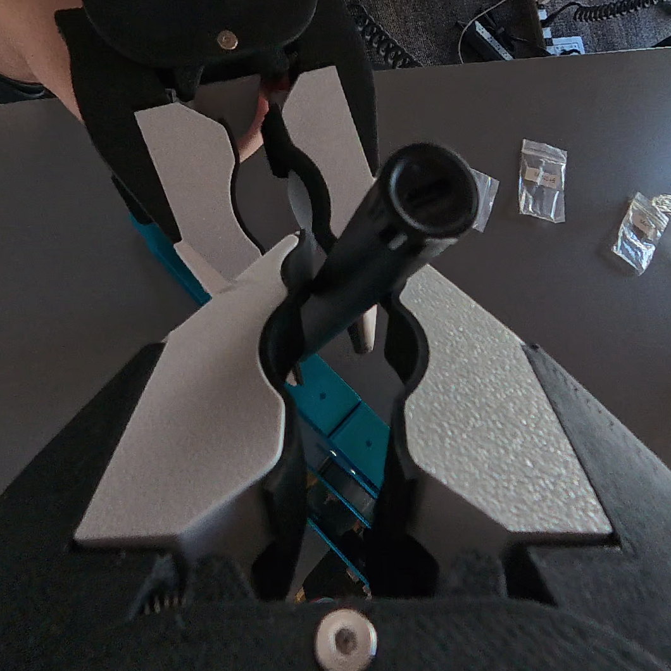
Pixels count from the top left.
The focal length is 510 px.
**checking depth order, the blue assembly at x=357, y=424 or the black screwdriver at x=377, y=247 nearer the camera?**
the black screwdriver

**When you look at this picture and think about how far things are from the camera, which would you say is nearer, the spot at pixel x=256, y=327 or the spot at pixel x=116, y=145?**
the spot at pixel x=256, y=327

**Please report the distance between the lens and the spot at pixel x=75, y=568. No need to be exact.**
about 65 millimetres

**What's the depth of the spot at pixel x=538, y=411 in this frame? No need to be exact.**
about 81 millimetres

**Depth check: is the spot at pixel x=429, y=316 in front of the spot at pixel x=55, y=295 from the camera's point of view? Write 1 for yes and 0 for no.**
1

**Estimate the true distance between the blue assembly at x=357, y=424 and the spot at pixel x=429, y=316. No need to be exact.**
about 170 millimetres

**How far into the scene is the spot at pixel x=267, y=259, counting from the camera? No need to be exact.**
about 121 millimetres

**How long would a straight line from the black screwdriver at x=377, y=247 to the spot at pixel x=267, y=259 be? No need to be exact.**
about 44 millimetres

